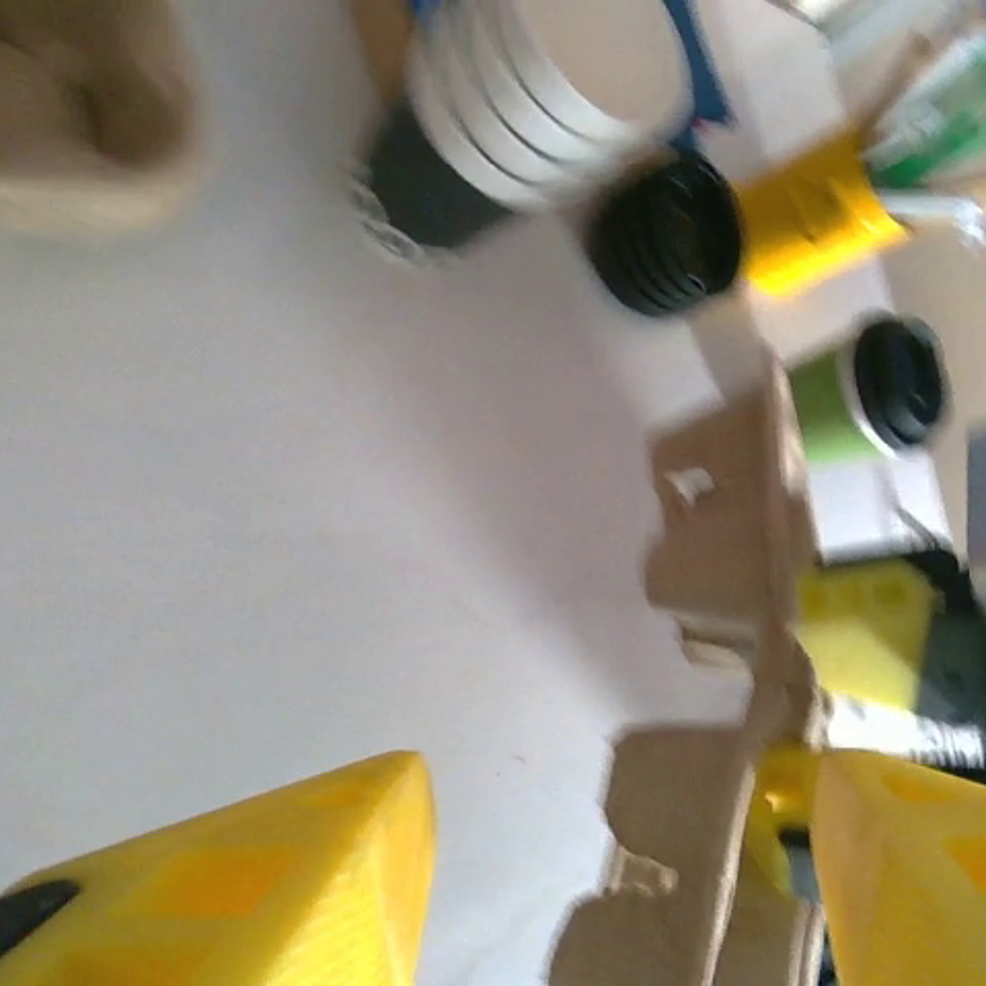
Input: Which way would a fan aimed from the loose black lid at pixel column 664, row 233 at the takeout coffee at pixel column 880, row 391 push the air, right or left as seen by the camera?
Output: right
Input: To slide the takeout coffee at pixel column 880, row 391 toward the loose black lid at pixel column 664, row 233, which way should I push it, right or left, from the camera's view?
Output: left
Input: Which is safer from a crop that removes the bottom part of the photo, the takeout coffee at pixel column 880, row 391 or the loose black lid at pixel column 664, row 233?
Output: the loose black lid
